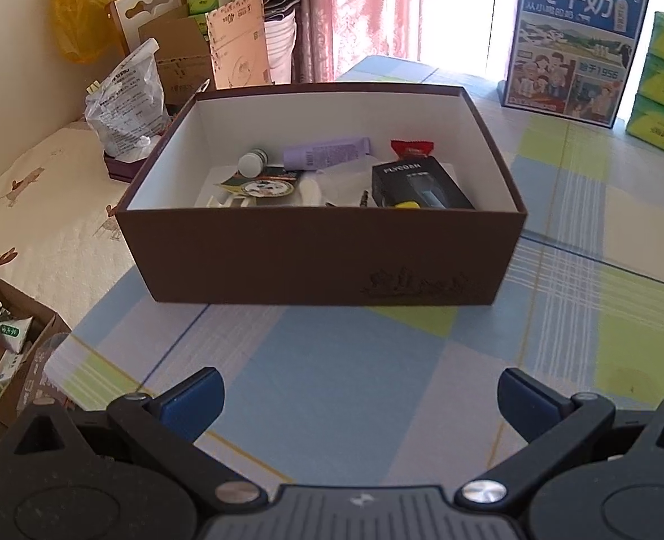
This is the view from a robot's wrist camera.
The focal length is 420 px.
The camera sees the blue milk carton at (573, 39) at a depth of 20.9 inches.
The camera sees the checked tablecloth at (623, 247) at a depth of 16.8 inches.
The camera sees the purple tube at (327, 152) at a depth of 20.6 inches.
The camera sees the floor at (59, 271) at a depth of 33.2 inches.
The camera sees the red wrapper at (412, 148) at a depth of 19.2 inches.
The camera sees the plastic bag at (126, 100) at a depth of 41.4 inches.
